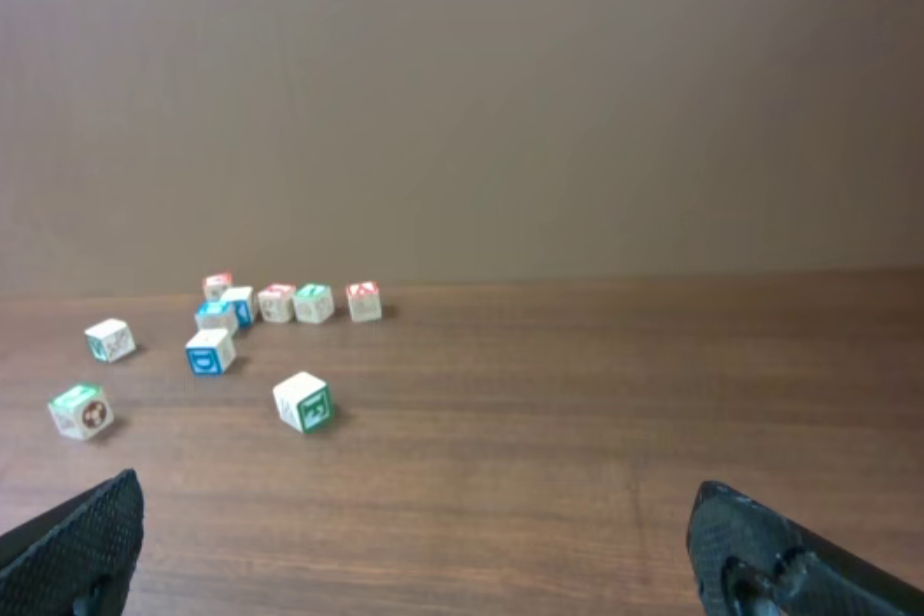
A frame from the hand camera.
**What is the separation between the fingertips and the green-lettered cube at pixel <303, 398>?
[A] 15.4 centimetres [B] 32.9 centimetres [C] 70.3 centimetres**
B

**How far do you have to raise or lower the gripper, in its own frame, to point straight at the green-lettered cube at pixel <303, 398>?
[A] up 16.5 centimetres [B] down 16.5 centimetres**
B

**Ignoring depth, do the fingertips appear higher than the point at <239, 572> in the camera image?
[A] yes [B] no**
A

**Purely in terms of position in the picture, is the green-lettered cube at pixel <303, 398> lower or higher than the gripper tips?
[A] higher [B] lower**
A

